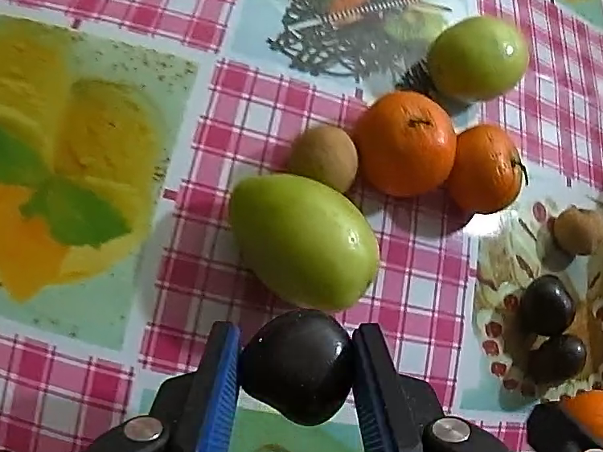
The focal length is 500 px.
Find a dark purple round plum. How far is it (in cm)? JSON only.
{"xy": [300, 368], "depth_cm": 11.2}
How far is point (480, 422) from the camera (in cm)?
18.4
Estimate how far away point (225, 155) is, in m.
0.19
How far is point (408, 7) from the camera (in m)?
0.23
